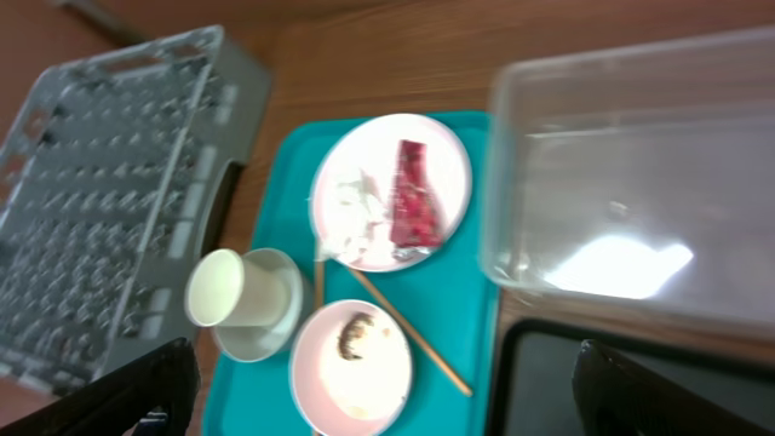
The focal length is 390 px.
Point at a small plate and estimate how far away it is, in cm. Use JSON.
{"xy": [327, 418], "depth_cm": 36.3}
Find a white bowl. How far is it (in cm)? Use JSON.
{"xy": [248, 344], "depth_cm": 43.5}
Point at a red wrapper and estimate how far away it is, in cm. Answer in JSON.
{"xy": [415, 231], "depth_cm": 39.3}
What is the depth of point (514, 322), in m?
0.351
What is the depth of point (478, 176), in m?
0.411
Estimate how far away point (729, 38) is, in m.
0.262
